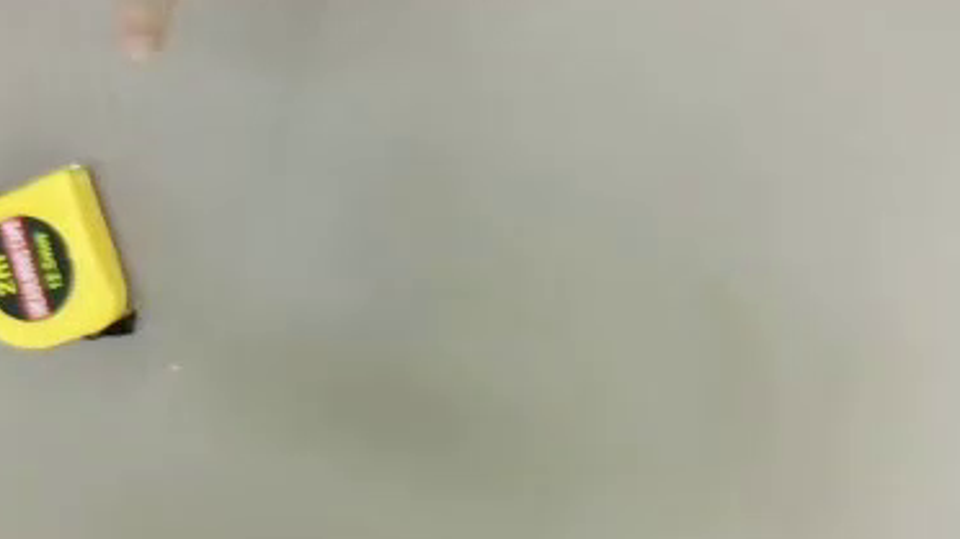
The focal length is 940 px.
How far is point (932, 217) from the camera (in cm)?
32.8
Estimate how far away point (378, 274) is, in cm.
34.0
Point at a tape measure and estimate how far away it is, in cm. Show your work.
Position in the image: (40, 266)
Edges: (11, 191), (61, 340)
Size in the image = √((61 − 11)² + (340 − 191)²) = 157 px
Actual size ≈ 5.7 cm
Depth = focal length × actual size / size in the image = 940 × 5.7 / 157 = 34.1 cm
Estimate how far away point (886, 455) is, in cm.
35.0
